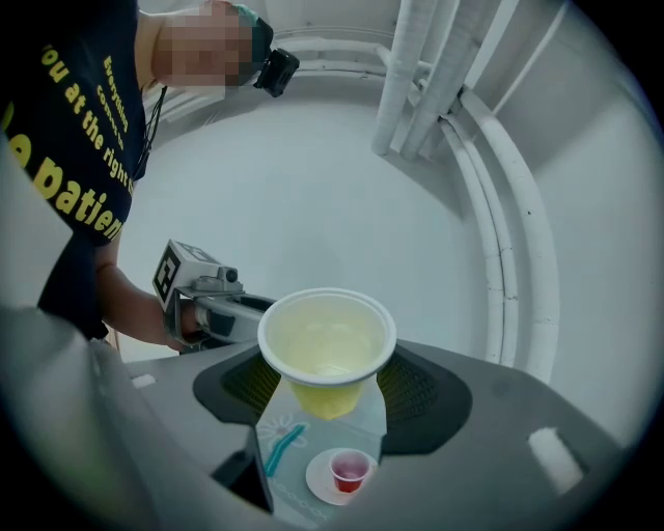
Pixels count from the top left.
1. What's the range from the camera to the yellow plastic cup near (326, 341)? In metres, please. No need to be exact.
Looks like 0.11 m.
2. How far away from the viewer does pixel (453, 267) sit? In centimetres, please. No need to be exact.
Approximately 72 cm.
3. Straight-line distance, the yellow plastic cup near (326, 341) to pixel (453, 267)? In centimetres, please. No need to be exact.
About 92 cm.
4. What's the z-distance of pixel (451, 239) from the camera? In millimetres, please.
I'd estimate 755 mm.
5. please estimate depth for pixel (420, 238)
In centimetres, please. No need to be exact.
The camera is 76 cm from pixel (420, 238).
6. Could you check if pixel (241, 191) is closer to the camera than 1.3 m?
Yep.
